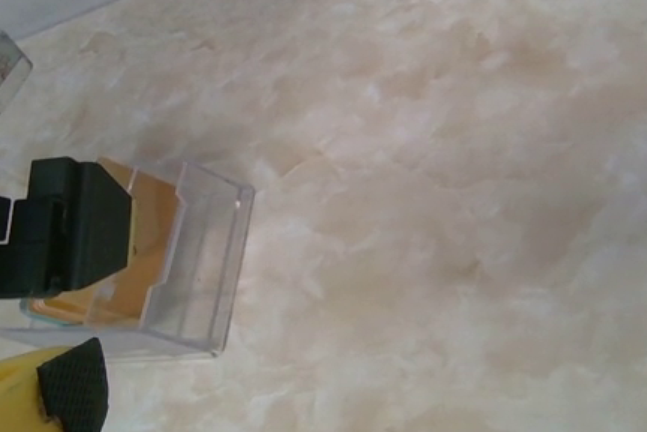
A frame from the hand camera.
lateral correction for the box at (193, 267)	Left
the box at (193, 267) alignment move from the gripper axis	Left by 4.5 inches, down by 5.8 inches
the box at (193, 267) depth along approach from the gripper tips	8.9 inches
